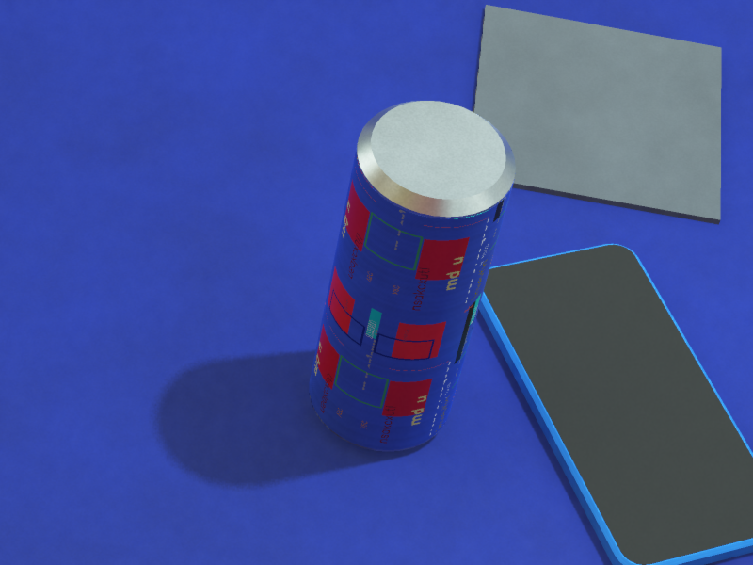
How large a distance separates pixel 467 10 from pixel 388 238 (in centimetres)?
27.4

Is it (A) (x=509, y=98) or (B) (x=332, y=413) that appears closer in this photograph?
(B) (x=332, y=413)

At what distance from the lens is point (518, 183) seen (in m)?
0.946

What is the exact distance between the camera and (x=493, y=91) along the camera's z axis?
97.9 cm

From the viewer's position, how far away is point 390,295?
782 millimetres

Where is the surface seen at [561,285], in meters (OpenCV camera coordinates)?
(0.072, 0.001, 0.905)

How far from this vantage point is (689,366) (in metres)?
0.887

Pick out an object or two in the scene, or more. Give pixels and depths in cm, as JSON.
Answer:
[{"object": "tile", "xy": [604, 112], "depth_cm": 98.1}]

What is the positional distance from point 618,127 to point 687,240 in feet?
0.208

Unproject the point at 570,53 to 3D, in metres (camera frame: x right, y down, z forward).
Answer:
(0.084, -0.099, 1.002)

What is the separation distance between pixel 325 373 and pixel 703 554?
0.149 m

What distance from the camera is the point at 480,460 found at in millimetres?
853

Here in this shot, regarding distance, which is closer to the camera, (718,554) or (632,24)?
(718,554)

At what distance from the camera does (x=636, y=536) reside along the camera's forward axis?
0.831 m

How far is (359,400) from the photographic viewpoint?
2.710 ft

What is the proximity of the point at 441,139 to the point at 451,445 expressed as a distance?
13.8 cm

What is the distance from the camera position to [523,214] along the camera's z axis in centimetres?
93.9

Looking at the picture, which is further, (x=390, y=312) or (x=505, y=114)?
(x=505, y=114)
